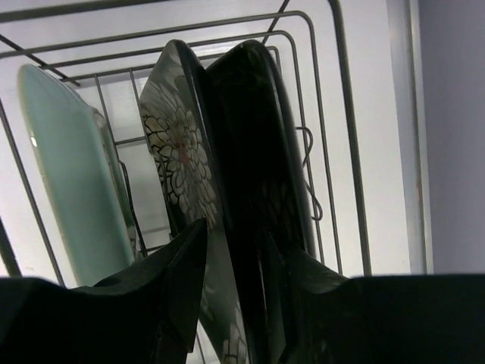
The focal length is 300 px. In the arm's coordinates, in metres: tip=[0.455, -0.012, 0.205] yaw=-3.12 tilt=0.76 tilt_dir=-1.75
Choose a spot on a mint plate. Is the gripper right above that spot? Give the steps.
Mint plate: pixel (72, 175)
Where the gripper would land: (233, 222)
Offset right in the image: about -0.082 m
Offset up in the image: about 0.024 m
Image right, in the arm's axes = (cos(yaw), sin(yaw)) = (cos(-3.12), sin(-3.12)) = (-1.000, -0.022)
Image up, in the arm's axes = (-sin(yaw), cos(yaw)) = (0.022, -1.000)
Move = offset right * image right + offset up * image up = -0.082 * (-1.000, -0.022) + 0.024 * (0.022, -1.000) = (0.083, -0.022) m
Target = tip + move = (0.455, -0.012) + (0.083, -0.022) = (0.538, -0.034) m
Length of the move = sqrt(0.083^2 + (-0.022)^2) = 0.086 m
Lined up (within 0.02 m)? 0.086 >= 0.02, so no
